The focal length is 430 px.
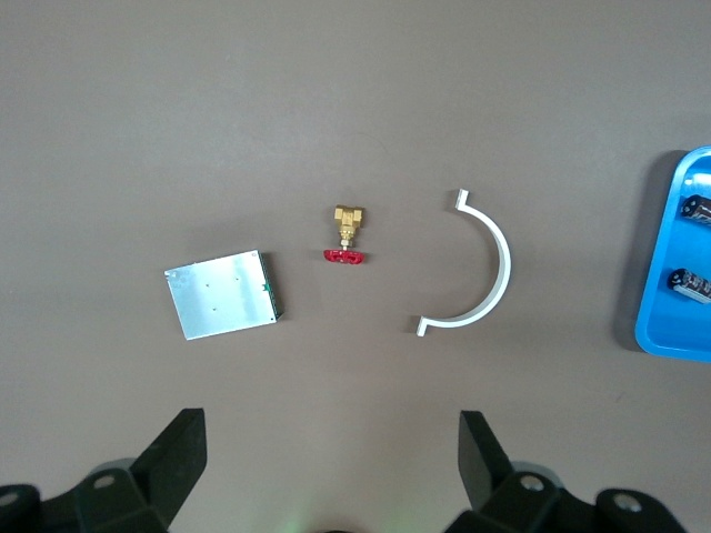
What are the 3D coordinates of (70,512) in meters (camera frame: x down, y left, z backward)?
(0.056, 0.067, -0.100)

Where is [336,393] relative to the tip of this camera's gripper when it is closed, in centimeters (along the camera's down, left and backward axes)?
(11.4, 2.3, -45.6)

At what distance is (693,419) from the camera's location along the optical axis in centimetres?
59.6

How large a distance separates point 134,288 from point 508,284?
0.52 metres

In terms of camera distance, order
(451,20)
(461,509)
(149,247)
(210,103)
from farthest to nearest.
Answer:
(461,509) → (149,247) → (210,103) → (451,20)

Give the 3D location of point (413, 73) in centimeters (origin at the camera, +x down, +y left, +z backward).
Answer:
(-24.6, -6.8, -53.5)

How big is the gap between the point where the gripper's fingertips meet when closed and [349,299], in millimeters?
429

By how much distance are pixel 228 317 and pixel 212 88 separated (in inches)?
11.71

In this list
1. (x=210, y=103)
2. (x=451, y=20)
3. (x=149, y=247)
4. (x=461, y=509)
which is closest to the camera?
(x=451, y=20)

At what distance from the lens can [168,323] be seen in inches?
24.21

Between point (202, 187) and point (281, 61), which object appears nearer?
point (281, 61)

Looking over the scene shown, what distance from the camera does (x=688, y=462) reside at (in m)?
0.61

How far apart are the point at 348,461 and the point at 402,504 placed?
108 mm

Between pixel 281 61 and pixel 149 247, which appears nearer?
pixel 281 61

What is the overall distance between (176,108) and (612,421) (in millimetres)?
735

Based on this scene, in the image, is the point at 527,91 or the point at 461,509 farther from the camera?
the point at 461,509

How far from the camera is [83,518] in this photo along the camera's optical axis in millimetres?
92

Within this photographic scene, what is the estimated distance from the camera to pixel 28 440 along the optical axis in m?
0.66

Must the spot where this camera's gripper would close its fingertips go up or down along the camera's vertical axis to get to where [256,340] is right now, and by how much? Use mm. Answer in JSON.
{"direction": "down", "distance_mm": 36}

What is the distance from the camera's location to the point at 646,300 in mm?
538

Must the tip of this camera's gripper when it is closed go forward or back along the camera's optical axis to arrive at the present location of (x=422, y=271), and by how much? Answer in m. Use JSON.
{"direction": "forward", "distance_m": 0.416}

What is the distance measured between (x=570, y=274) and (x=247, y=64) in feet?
1.64

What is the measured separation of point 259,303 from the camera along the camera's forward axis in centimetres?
56.1

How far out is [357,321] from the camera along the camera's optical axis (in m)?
0.60

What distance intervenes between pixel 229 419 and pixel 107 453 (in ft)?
0.68

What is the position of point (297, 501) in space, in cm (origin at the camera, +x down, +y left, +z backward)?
(35.3, 9.5, -65.7)

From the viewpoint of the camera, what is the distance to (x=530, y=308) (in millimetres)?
580
